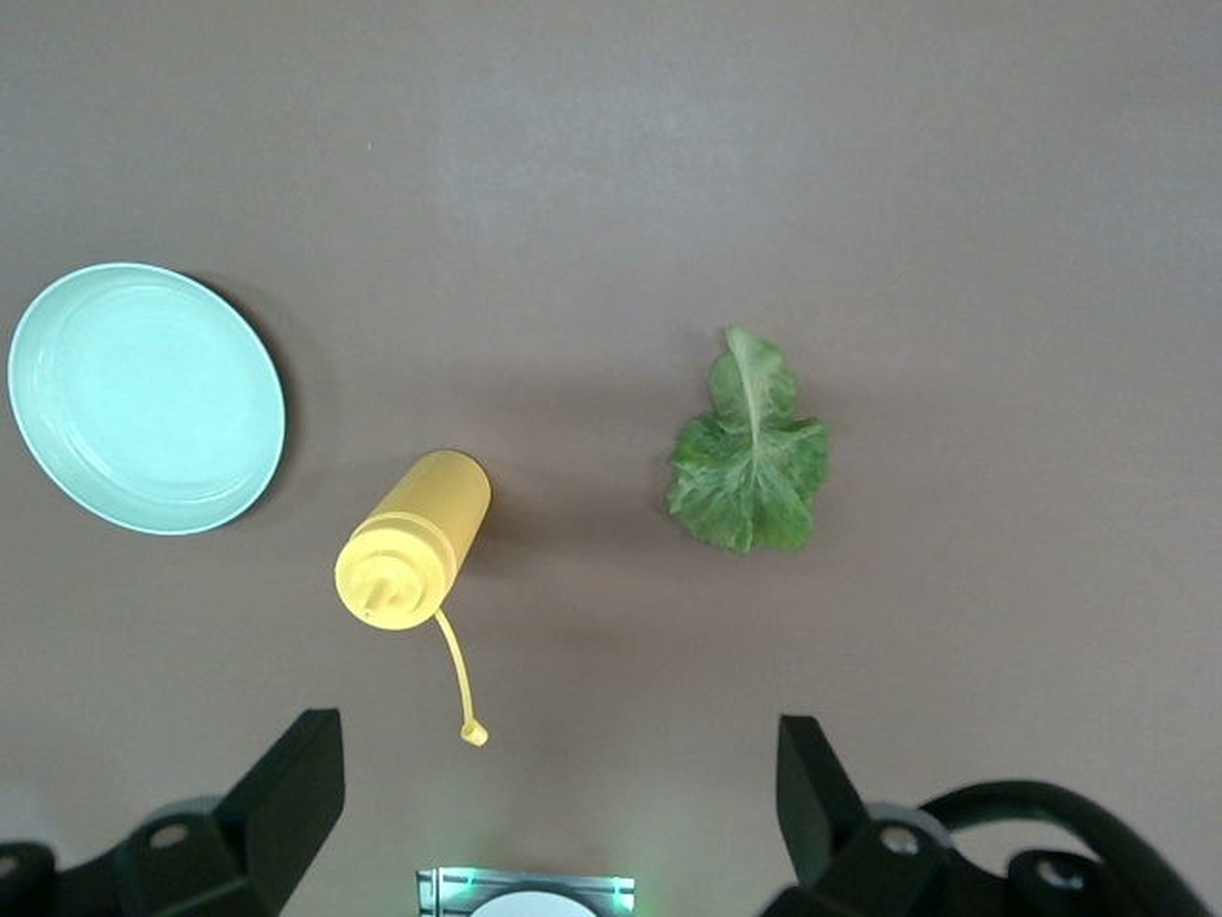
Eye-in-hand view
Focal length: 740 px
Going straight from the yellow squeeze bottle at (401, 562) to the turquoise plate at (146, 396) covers 11.8 inches.
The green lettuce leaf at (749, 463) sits 21.1 inches from the camera.
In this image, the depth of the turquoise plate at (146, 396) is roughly 21.5 inches.
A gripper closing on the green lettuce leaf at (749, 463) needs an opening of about 4.3 inches.
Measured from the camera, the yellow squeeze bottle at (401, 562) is 15.5 inches away.
